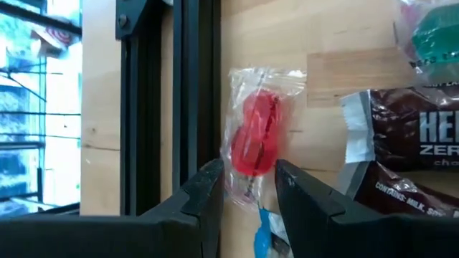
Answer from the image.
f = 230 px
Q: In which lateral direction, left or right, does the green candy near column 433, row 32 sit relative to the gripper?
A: right
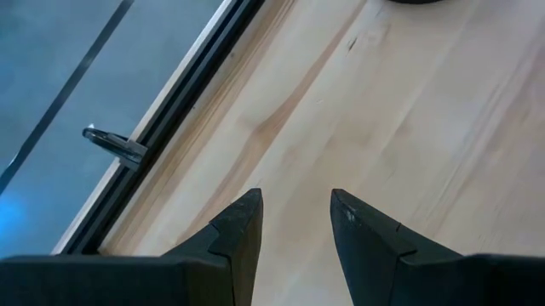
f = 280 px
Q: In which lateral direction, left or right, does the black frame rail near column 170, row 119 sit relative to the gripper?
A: left
